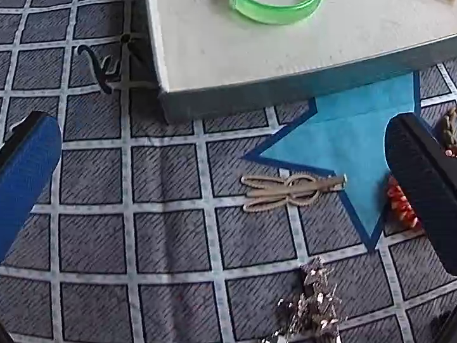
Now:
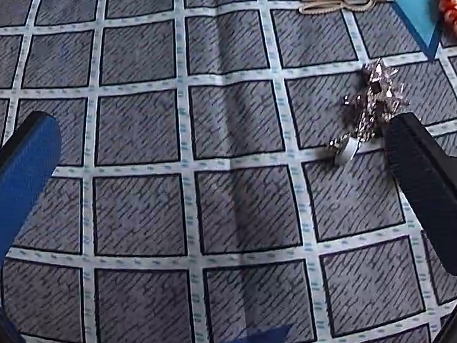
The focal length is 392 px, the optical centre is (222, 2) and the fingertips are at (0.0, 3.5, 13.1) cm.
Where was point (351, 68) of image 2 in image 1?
[289, 267]
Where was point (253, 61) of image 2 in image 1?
[197, 263]
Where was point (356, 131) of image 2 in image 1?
[286, 329]
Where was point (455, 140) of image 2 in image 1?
[382, 325]
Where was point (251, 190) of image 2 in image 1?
out of view
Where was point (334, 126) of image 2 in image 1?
[267, 322]
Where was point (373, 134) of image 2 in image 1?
[303, 328]
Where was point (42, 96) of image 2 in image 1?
[11, 274]
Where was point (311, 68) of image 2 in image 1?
[251, 268]
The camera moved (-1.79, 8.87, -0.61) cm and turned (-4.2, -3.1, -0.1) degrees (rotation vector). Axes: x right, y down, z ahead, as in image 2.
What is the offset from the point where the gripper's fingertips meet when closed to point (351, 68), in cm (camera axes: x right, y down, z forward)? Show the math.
Match in image 1: (289, 267)
Lens distortion: too large to triangulate
Depth ≈ 17.3 cm
Right of the camera ≈ 6.0 cm
Down from the camera ≈ 3.0 cm
From the fingertips = (right, down, depth) - fingertips = (6.0, 3.0, 17.3) - (0.0, 3.5, 13.1) = (6.0, -0.5, 4.2) cm
Would closing now pinch that exact spot? no
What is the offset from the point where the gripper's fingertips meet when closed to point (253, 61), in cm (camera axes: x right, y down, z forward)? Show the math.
Match in image 1: (197, 263)
Lens distortion: too large to triangulate
Depth ≈ 17.7 cm
Right of the camera = (x - centre x) × depth / focal length = (253 - 222) × 17.7 / 392 = 1.4 cm
Down from the camera = (y - centre y) × depth / focal length = (61 - 2) × 17.7 / 392 = 2.7 cm
From the fingertips = (right, down, depth) - fingertips = (1.4, 2.7, 17.7) - (0.0, 3.5, 13.1) = (1.4, -0.8, 4.6) cm
Would closing now pinch that exact spot? no
